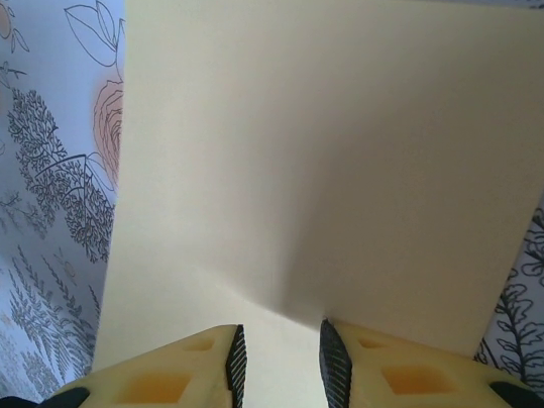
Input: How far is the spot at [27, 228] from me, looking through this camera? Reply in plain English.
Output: The camera is separated from the spot at [27, 228] by 0.196 m.
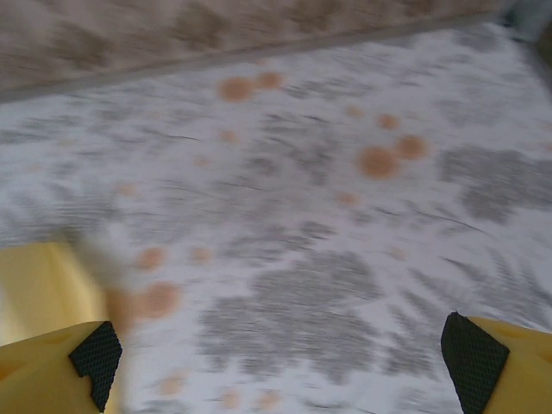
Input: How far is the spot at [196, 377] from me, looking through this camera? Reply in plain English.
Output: The camera is separated from the spot at [196, 377] by 0.260 m.
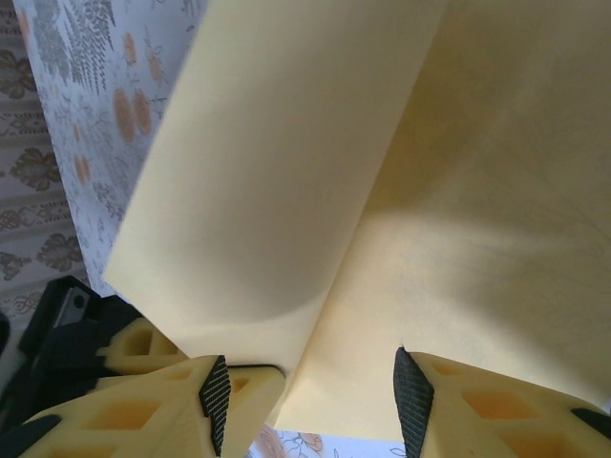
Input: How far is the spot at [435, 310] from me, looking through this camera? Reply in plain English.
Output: The camera is separated from the spot at [435, 310] by 0.113 m.
